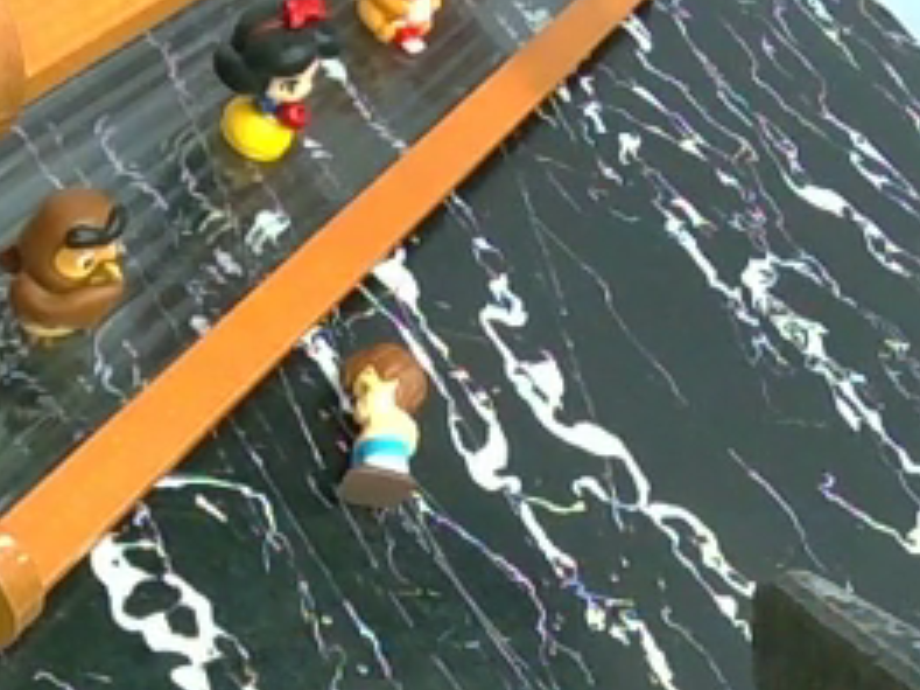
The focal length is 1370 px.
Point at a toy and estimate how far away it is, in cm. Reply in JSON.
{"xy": [68, 257], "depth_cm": 34.2}
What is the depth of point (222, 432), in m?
0.405
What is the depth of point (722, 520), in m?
0.469
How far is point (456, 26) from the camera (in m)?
0.567
